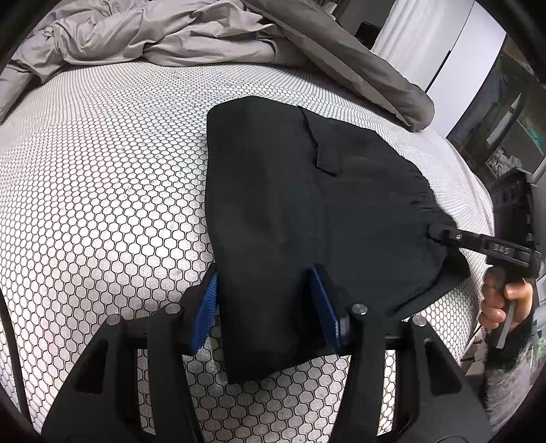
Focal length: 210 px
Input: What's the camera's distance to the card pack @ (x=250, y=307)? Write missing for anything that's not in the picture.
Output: missing
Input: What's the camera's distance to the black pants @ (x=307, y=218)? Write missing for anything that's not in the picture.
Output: 5.2 in
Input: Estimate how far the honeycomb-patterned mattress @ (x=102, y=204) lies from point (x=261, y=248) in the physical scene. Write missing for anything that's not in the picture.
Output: 5.4 in
